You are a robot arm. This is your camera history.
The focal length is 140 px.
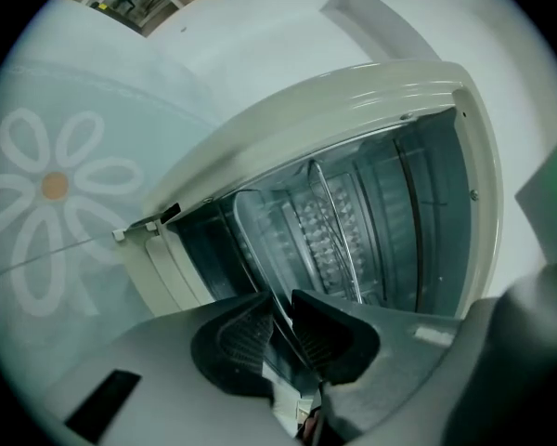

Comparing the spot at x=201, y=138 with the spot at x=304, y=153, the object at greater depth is the spot at x=201, y=138.
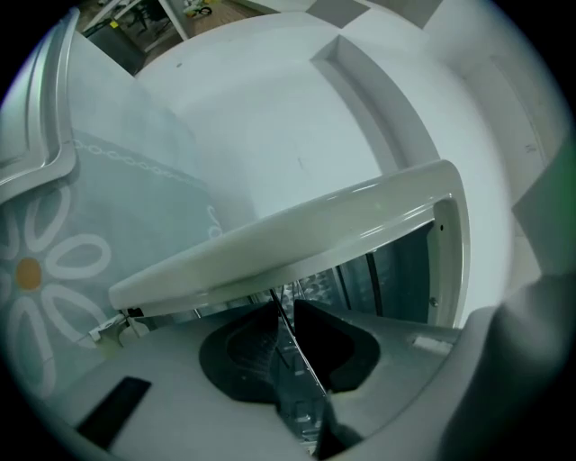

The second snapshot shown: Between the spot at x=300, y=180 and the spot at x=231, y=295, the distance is 17 inches.
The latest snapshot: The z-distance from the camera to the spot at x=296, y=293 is 12 inches.
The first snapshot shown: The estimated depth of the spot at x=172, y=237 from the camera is 4 inches.
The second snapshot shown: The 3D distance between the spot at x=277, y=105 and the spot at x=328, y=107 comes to 8 inches.
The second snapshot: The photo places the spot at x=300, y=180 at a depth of 17 inches.
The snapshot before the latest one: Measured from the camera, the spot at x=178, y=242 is 4 inches away.
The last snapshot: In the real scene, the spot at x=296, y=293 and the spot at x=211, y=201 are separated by 12 inches, point to point.
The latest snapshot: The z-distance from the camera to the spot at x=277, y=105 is 16 inches.
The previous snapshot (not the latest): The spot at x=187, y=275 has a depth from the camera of 4 inches.
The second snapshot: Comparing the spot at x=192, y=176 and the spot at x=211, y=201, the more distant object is the spot at x=211, y=201.
